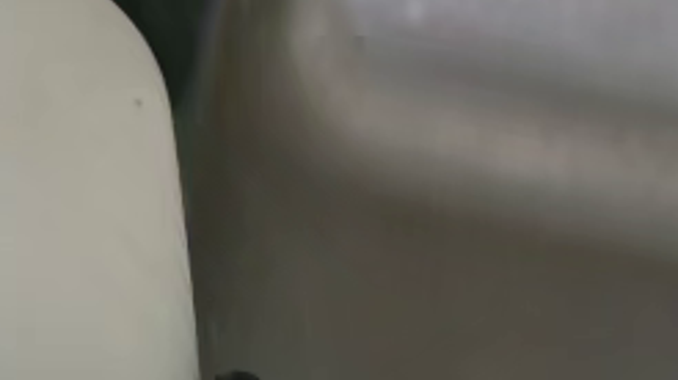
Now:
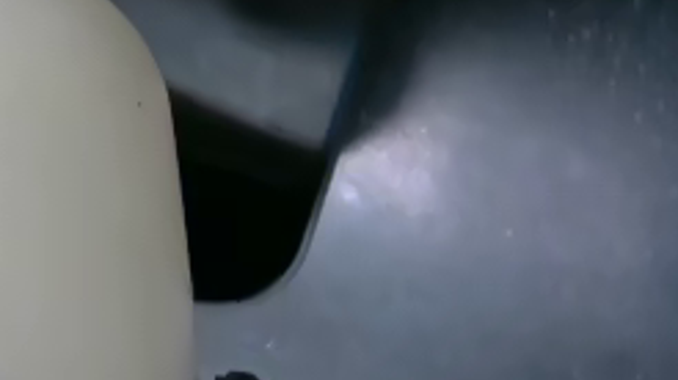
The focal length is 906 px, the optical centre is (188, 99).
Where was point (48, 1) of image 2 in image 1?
moved
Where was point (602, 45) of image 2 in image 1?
out of view
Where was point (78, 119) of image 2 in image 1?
moved
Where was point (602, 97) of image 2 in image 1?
out of view
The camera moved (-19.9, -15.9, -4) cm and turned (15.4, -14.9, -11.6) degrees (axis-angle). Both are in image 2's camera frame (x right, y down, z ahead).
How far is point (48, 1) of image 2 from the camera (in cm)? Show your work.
Same point in image 1: it moved, so can't triangulate
Depth by eye ≈ 11.5 cm
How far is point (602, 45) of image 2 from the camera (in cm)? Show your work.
Same point in image 1: out of view, so can't triangulate
Depth by eye ≈ 16.7 cm
